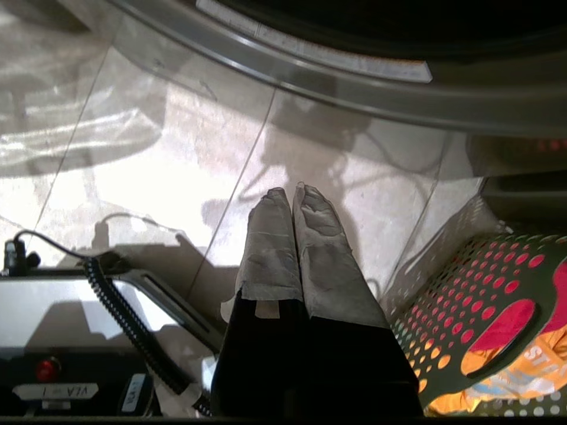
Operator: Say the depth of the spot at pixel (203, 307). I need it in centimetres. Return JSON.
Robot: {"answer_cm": 73.1}
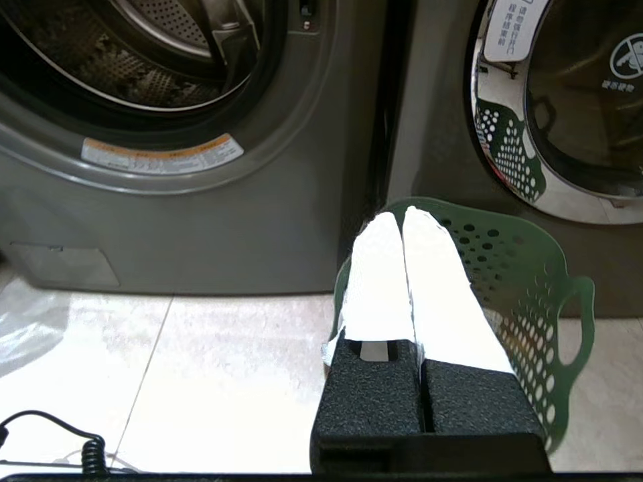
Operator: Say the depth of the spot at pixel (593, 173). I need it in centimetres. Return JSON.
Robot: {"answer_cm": 63.1}
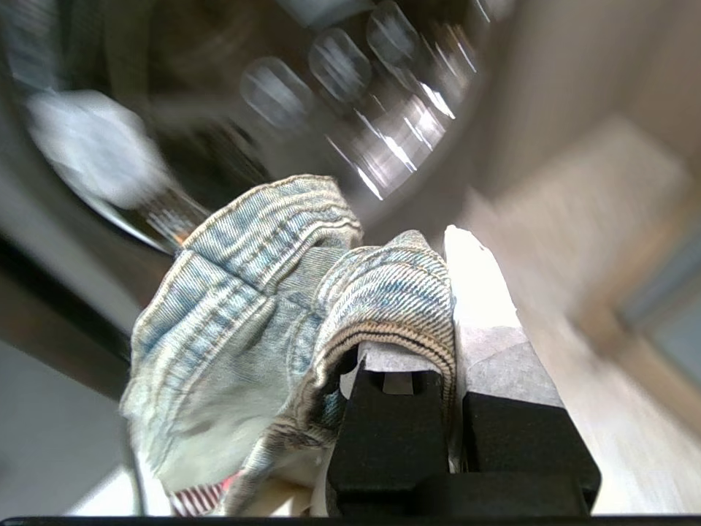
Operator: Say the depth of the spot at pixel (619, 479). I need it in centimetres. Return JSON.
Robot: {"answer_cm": 79.6}
